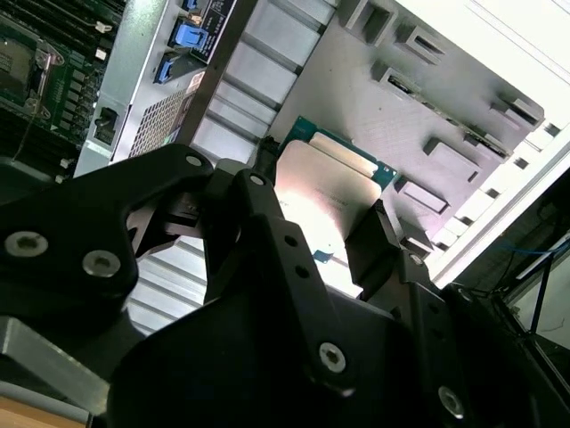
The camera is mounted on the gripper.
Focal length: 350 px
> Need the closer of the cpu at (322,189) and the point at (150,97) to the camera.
It looks like the cpu at (322,189) is nearer.
